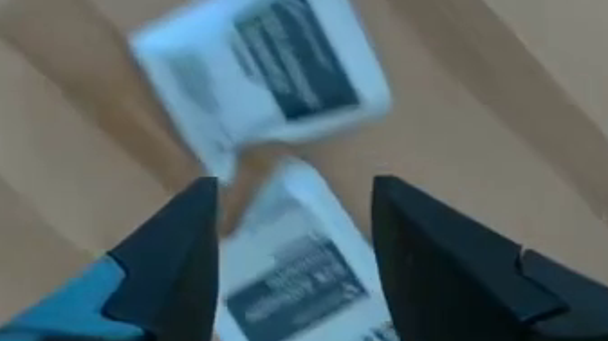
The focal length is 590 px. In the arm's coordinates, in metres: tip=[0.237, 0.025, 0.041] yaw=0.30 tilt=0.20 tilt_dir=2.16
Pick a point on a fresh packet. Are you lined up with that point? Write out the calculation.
Fresh packet: pixel (258, 60)
Going straight down, the gripper lands at: (302, 142)
Gap right in the picture ≈ -0.012 m
Gap up in the picture ≈ 0.023 m
Picture right, in the arm's axes = (cos(yaw), sin(yaw)) = (cos(0.30), sin(0.30)) = (0.955, 0.296)
Picture up, in the arm's axes = (-sin(yaw), cos(yaw)) = (-0.296, 0.955)
Move = gap right × picture right + gap up × picture up = -0.012 × (0.955, 0.296) + 0.023 × (-0.296, 0.955) = (-0.018, 0.018) m
Target = tip + move = (0.237, 0.025) + (-0.018, 0.018) = (0.219, 0.043) m
Distance to move = √((-0.018)² + 0.018²) = 0.025 m
Lined up (within 0.02 m)? 0.025 ≥ 0.02, so no
